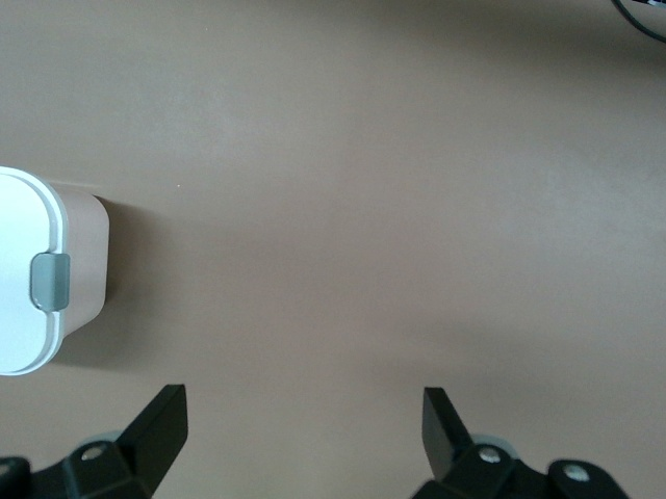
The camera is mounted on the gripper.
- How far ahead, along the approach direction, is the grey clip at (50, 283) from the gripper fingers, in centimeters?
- 28.5 centimeters
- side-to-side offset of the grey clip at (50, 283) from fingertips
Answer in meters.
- 0.305 meters to the left
